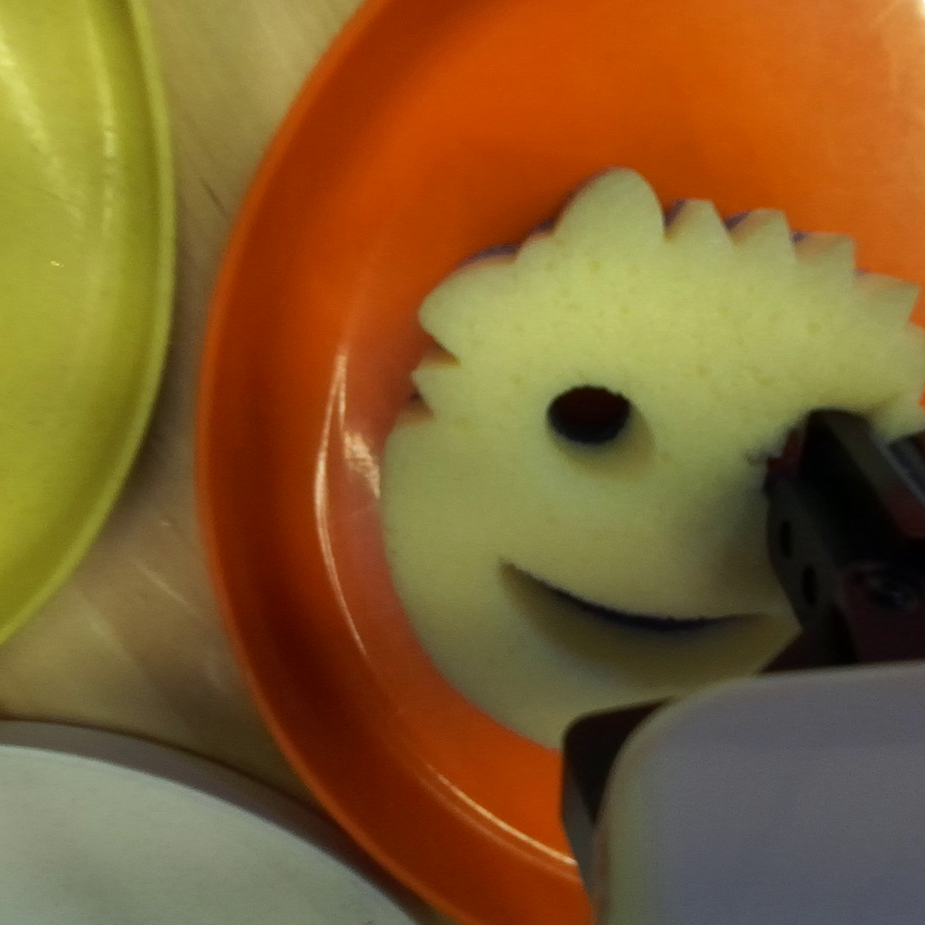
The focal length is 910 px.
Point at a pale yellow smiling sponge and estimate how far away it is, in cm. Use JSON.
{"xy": [725, 325], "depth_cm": 14.1}
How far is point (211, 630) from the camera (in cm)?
21.2
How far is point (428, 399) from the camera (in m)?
0.15
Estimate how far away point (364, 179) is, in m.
0.17
